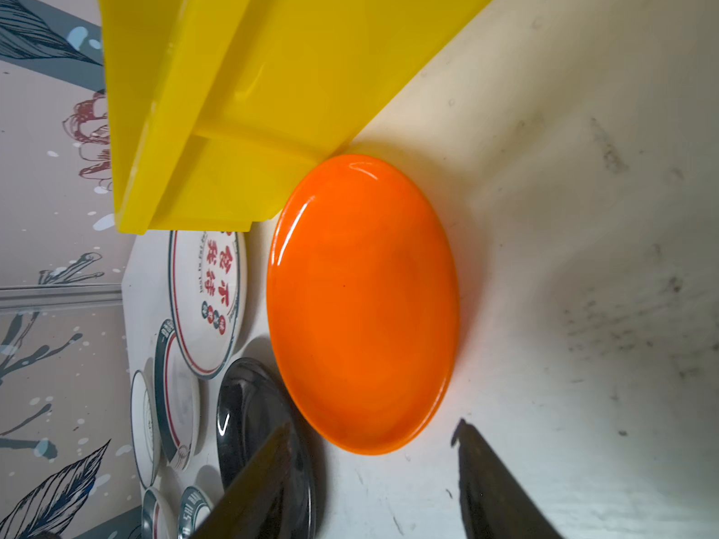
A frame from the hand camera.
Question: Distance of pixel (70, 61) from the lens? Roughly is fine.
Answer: roughly 38 cm

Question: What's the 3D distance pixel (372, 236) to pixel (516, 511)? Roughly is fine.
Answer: roughly 13 cm

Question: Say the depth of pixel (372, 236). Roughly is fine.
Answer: roughly 17 cm

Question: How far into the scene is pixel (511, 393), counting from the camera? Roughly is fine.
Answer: roughly 12 cm

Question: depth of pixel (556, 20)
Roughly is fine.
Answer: roughly 11 cm

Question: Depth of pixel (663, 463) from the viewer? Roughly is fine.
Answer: roughly 9 cm

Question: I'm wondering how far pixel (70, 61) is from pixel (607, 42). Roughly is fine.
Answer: roughly 53 cm

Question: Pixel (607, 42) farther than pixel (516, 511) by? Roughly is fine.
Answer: roughly 4 cm

